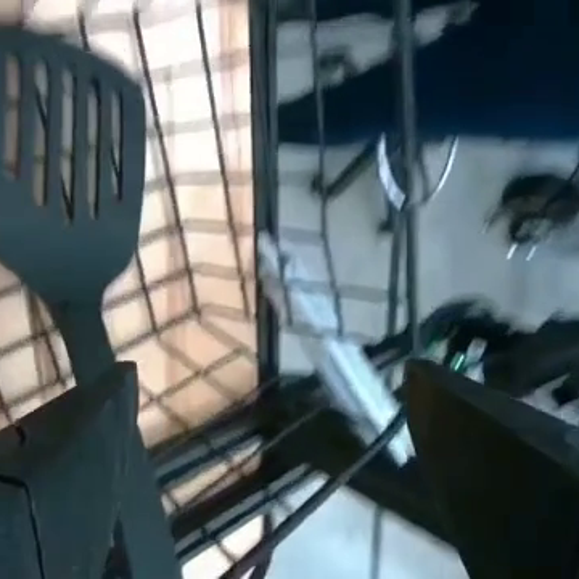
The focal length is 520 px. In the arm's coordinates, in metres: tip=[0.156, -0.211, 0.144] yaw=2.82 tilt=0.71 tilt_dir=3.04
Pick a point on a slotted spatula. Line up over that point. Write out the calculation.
Slotted spatula: at (53, 147)
Spot straight below the gripper: (30, 285)
Error right in the picture ~ 0.017 m
Error up in the picture ~ 0.058 m
Picture right, in the arm's axes = (cos(yaw), sin(yaw)) = (cos(2.82), sin(2.82)) = (-0.949, 0.316)
Picture up, in the arm's axes = (-sin(yaw), cos(yaw)) = (-0.316, -0.949)
Move = error right * picture right + error up * picture up = 0.017 * (-0.949, 0.316) + 0.058 * (-0.316, -0.949) = (-0.034, -0.050) m
New position = tip + move = (0.156, -0.211) + (-0.034, -0.050) = (0.122, -0.261) m
Length of the move = sqrt((-0.034)**2 + (-0.050)**2) = 0.060 m
Lined up before moving (within 0.02 m)? 0.060 >= 0.02, so no
